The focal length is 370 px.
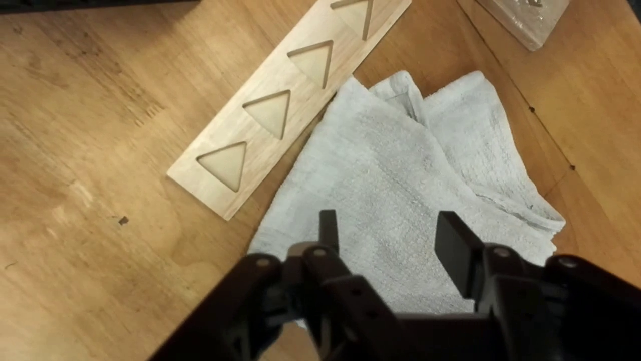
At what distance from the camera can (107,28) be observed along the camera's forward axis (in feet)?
0.800

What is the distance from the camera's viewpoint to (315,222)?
0.270 metres

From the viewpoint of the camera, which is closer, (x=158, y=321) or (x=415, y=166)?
(x=158, y=321)

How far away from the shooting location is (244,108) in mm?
259

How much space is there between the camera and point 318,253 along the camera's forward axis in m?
0.123

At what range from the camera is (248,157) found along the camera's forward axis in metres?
0.256

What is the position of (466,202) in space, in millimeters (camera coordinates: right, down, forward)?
(119, 16, 303)

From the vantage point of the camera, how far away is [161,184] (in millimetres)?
256

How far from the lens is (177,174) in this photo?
0.806 feet

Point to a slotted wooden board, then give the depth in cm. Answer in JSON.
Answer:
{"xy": [300, 101], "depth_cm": 26.5}

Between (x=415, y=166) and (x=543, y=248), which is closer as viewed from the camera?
(x=415, y=166)

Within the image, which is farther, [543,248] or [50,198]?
[543,248]

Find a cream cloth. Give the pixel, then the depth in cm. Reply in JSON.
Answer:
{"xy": [381, 175], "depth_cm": 29.1}

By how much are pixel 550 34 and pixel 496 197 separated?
0.504 ft

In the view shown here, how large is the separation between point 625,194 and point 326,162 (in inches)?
12.05

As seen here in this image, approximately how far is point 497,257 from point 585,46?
1.036 ft

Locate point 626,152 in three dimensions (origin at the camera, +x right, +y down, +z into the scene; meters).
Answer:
(0.292, -0.030, 0.353)

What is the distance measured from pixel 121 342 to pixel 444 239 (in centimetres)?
23.0

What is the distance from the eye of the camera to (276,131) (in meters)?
0.265
